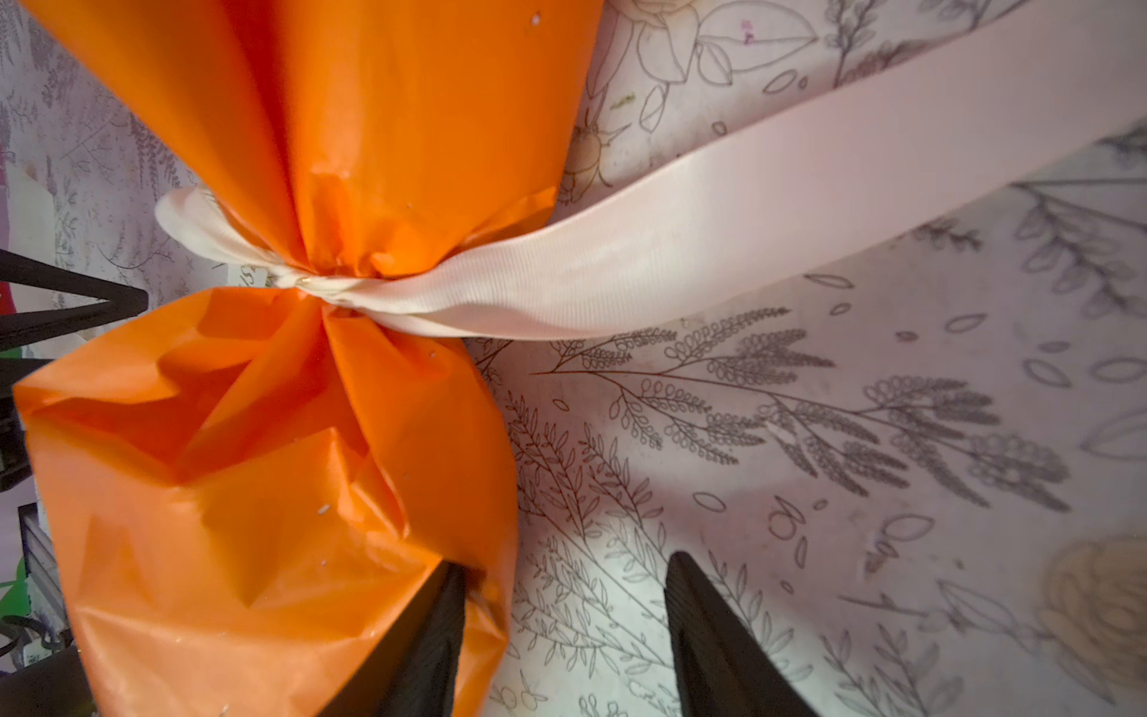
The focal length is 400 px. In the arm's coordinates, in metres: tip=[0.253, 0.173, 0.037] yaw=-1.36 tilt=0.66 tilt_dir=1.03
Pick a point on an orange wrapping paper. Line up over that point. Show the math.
Orange wrapping paper: pixel (372, 125)
Going straight down, the gripper lands at: (606, 531)
Offset right in the picture ≈ -0.023 m
Offset up in the picture ≈ 0.091 m
Picture right, in the arm's axes = (cos(yaw), sin(yaw)) = (cos(-1.36), sin(-1.36)) = (0.209, -0.978)
Picture up, in the arm's axes = (-sin(yaw), cos(yaw)) = (0.978, 0.209)
Move = offset right × picture right + offset up × picture up = -0.023 × (0.209, -0.978) + 0.091 × (0.978, 0.209) = (0.084, 0.042) m
New position = tip + move = (0.253, 0.173) + (0.084, 0.042) = (0.337, 0.215) m
Distance to move = √(0.084² + 0.042²) = 0.094 m
Lined up already (within 0.02 m)? 0.094 ≥ 0.02, so no
